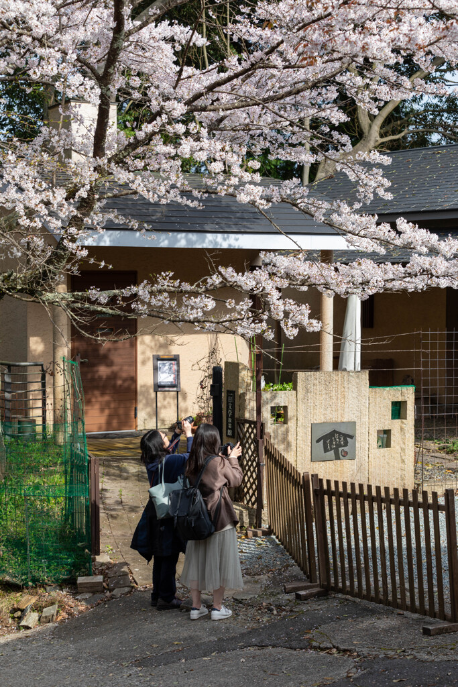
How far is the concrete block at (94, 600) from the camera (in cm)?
649.2
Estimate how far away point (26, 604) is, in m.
6.418
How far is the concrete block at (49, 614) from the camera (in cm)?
611.7
